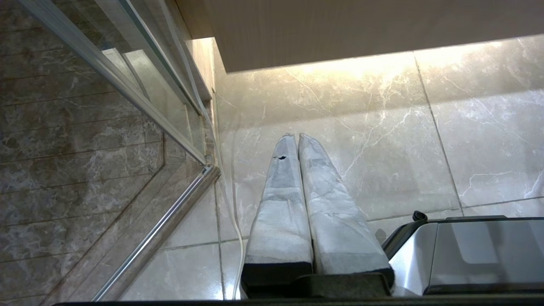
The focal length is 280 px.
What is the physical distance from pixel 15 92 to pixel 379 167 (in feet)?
2.978

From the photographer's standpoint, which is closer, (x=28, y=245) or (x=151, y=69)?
(x=151, y=69)

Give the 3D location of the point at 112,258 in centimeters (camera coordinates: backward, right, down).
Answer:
(-56.1, -31.9, 20.1)

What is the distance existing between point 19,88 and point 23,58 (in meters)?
0.083

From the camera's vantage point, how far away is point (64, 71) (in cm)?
69.0

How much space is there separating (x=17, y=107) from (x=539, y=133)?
50.38 inches

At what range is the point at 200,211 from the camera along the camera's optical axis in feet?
2.039

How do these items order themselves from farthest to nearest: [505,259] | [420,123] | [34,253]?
[420,123]
[34,253]
[505,259]

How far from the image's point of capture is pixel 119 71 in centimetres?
29.3

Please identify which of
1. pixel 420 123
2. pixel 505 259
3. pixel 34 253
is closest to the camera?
pixel 505 259

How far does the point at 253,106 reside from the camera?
0.711m

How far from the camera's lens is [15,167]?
0.621 metres

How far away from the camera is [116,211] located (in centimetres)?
58.9

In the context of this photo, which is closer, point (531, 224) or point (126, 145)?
point (531, 224)

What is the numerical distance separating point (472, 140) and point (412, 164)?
17.1cm

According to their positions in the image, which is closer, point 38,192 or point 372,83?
point 38,192

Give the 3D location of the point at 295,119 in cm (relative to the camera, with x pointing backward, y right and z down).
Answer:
(-69.9, 6.5, -10.1)

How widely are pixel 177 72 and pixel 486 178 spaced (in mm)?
732

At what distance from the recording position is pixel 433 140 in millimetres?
678

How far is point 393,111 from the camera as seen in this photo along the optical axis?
2.301 ft

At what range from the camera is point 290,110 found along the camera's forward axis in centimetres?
70.7

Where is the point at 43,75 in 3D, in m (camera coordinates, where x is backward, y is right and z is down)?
(-0.687, -0.563, -0.211)

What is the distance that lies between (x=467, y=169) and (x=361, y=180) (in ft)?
0.856
